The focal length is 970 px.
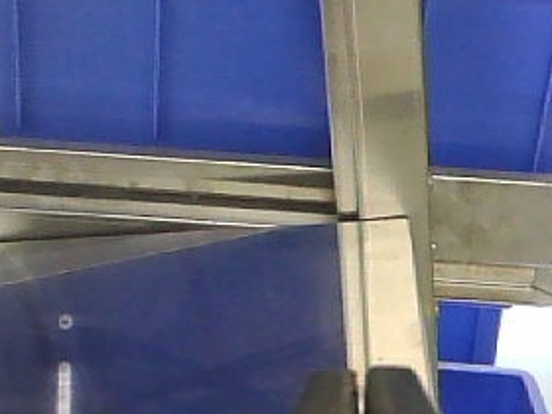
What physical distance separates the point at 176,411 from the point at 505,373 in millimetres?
852

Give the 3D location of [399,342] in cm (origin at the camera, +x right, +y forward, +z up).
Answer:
(6.4, 50.4, -7.0)

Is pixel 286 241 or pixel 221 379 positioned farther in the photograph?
pixel 286 241

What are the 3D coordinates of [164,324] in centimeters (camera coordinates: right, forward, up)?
(-6.1, 55.0, -6.5)

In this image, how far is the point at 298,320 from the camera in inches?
21.10

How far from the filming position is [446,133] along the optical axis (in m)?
0.739

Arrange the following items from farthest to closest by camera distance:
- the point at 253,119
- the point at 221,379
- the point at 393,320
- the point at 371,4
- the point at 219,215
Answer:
the point at 253,119, the point at 219,215, the point at 371,4, the point at 393,320, the point at 221,379

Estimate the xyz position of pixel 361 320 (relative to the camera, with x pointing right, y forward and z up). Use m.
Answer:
(0.047, 0.529, -0.061)

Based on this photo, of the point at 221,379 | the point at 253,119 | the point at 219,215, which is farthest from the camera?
the point at 253,119

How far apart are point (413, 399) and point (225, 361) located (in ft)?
1.316

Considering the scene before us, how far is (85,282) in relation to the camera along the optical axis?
60.9cm

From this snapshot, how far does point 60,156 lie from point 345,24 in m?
0.230

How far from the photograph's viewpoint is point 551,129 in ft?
2.415

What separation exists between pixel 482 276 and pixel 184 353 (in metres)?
0.317

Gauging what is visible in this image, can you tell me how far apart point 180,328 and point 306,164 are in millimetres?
205

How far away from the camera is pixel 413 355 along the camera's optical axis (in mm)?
490

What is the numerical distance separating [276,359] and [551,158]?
1.128 ft

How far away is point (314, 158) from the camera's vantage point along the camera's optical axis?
75.0 cm

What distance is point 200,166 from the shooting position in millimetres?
706

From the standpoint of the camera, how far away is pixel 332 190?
70.6 cm

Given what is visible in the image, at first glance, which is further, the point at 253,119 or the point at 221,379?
the point at 253,119

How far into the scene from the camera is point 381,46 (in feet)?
2.027

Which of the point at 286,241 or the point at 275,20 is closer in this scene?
the point at 286,241
